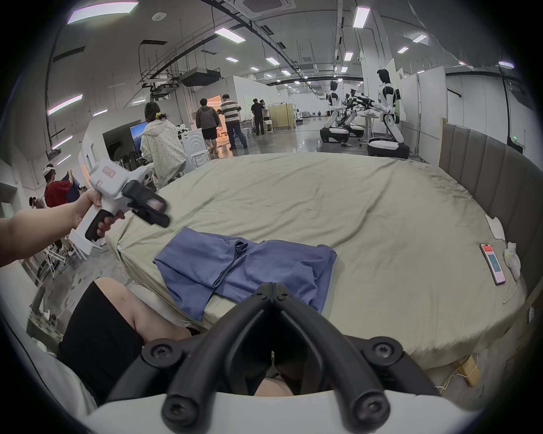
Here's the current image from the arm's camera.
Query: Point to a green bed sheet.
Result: (323, 205)
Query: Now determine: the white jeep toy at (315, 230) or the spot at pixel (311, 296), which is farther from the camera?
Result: Not in view.
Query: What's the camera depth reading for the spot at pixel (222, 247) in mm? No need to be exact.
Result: About 359 mm.
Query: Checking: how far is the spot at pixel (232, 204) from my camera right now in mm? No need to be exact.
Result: About 592 mm.
